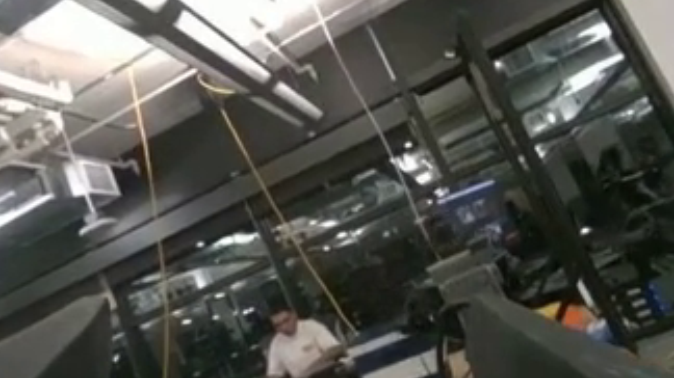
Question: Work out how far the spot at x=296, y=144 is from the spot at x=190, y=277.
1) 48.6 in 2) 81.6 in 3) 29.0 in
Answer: 1

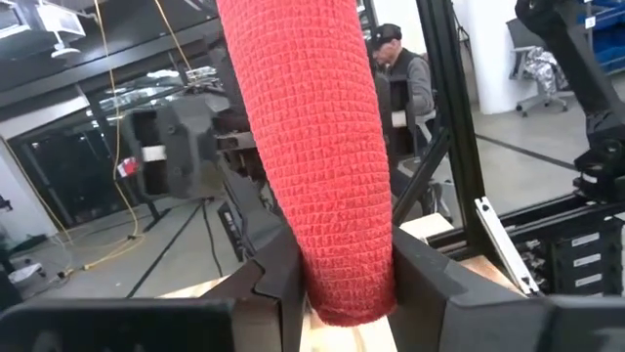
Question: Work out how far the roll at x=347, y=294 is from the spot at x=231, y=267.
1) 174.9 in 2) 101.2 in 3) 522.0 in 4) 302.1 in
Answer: 2

